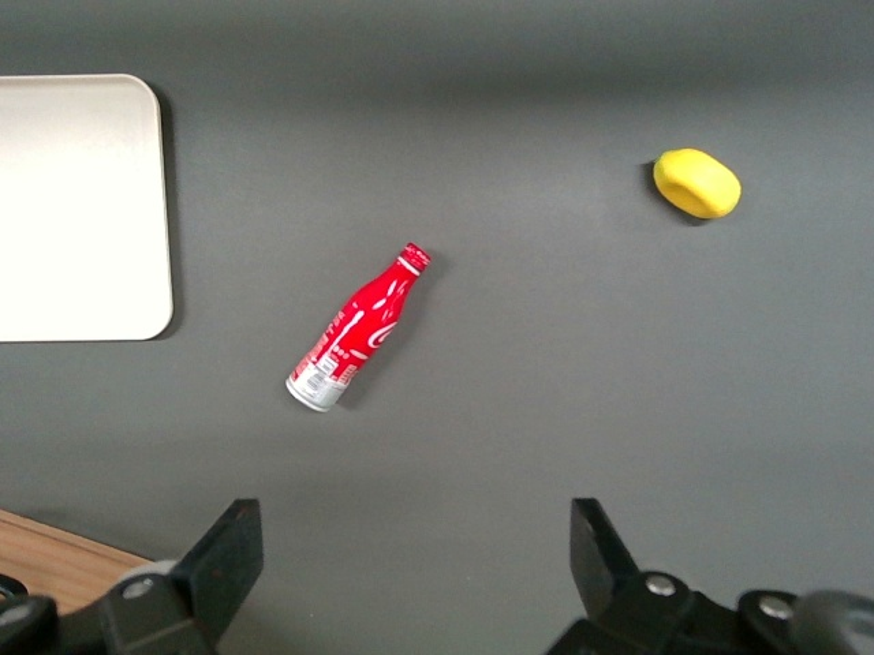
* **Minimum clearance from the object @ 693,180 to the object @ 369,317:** 9 in
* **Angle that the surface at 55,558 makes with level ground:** 43°
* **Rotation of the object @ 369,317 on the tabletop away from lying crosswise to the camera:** 51°
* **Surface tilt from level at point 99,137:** 2°
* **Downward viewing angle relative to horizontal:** 85°
